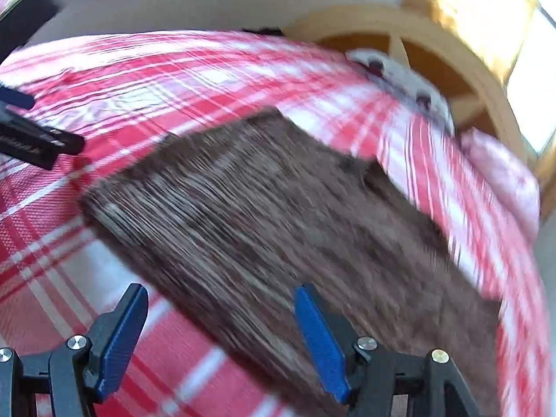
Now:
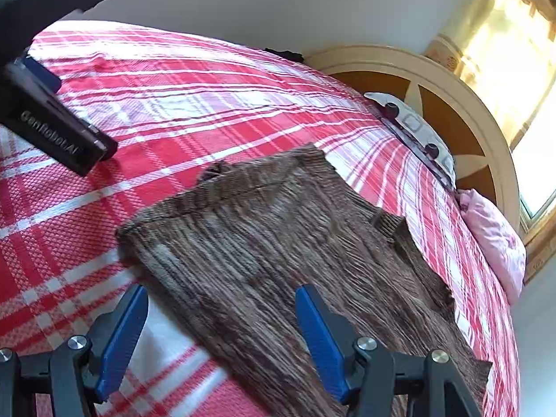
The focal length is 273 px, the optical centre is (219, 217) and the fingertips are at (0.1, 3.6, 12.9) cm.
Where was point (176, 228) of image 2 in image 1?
[127, 191]
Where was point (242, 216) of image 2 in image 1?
[185, 173]
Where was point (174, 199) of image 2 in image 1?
[126, 169]
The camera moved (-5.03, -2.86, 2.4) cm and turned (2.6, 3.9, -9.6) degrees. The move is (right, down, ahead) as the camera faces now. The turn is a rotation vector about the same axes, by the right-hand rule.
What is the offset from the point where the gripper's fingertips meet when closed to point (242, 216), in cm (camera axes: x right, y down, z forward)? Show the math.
Same point in image 1: (185, 173)
Lens distortion: small
Without the rotation = (185, 173) rotated by (-2.6, -3.9, 9.6) degrees = (173, 179)
Disparity in x = 173 - 242 = -69 px
Pixels from centre = 173 - 219 = -46 px
Depth = (focal length · move right - pixels from centre · move ahead) / disparity = (273 · (-5.03) - (-46) · 2.4) / (-69) = (-1373.19 - (-110.4)) / (-69) = -1262.79 / (-69) = 18.3 cm
Right of the camera = (x - centre x) · depth / focal length = (242 - 219) · 18.3 / 273 = 1.5 cm
Down from the camera = (y - centre y) · depth / focal length = (216 - 217) · 18.3 / 273 = -0.1 cm
From the fingertips = (right, down, depth) - fingertips = (1.5, -0.1, 18.3) - (0.1, 3.6, 12.9) = (1.4, -3.7, 5.4) cm
Is that point where the fingertips would close? no
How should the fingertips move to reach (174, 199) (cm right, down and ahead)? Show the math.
Same point in image 1: (126, 169)
Lens distortion: too large to triangulate
Depth by eye ≈ 16.7 cm
Right of the camera = (x - centre x) · depth / focal length = (174 - 219) · 16.7 / 273 = -2.8 cm
Down from the camera = (y - centre y) · depth / focal length = (199 - 217) · 16.7 / 273 = -1.1 cm
From the fingertips = (right, down, depth) - fingertips = (-2.8, -1.1, 16.7) - (0.1, 3.6, 12.9) = (-2.9, -4.7, 3.8) cm
Is that point where the fingertips would close? no
